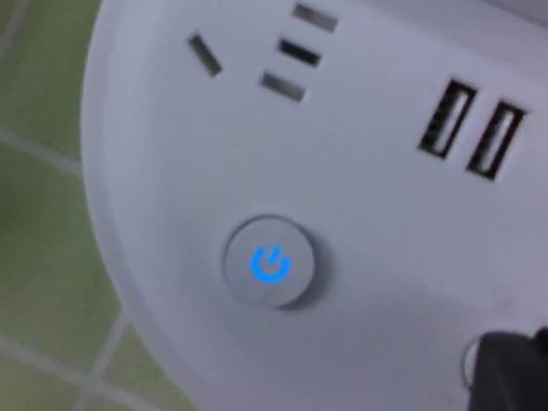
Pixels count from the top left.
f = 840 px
**Question:** What's farther from the viewpoint: the lit button at [268, 264] or point [85, 260]?
1: the lit button at [268, 264]
2: point [85, 260]
**Answer:** 2

**Question:** How far off is point [179, 156] from whoever took this picture?
1: 14.9 cm
2: 24.7 cm
**Answer:** 1

**Question:** What is the depth value of point [466, 361]?
1: 7.9 cm
2: 15.1 cm
**Answer:** 2

**Question:** In three-dimensional space, how far apart are the lit button at [268, 264] and point [230, 176]?
**Answer:** 1.7 cm.

**Question:** What's the depth of point [459, 391] in this frame?
1: 15.3 cm
2: 8.4 cm
3: 51.1 cm
4: 27.9 cm
**Answer:** 1

**Question:** Say the depth of point [230, 176].
1: 68.9 cm
2: 14.9 cm
3: 32.0 cm
4: 148.3 cm
**Answer:** 2

**Question:** I want to know how far point [400, 97] is from the camera.
1: 7.1 cm
2: 30.7 cm
3: 64.1 cm
4: 14.7 cm
**Answer:** 4

